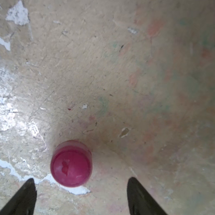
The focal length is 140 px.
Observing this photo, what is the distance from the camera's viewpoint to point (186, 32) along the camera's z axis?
0.11 meters

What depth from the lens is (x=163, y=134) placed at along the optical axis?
0.406 feet

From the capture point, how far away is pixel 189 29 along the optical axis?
0.11 metres

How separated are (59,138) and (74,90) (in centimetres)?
3.9

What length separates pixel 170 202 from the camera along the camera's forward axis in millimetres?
142

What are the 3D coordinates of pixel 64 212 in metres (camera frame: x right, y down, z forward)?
(-0.041, 0.093, 0.126)

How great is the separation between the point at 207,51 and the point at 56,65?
108 millimetres

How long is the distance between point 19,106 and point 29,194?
58mm

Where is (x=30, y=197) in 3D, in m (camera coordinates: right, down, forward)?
(-0.048, 0.053, 0.080)

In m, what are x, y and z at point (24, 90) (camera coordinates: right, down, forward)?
(-0.063, -0.012, 0.095)

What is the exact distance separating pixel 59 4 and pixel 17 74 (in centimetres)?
5.4

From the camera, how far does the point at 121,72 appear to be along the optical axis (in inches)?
4.18

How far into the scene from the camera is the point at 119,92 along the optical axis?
10.9 cm

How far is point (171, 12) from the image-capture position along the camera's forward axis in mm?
103

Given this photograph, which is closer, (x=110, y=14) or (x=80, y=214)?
(x=110, y=14)

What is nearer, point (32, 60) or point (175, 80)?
point (32, 60)

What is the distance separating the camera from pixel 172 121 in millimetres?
122

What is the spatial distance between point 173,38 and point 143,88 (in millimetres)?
37

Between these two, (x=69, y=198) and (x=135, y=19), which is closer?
(x=135, y=19)

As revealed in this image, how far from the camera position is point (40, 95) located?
0.10m

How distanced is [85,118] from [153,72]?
60mm
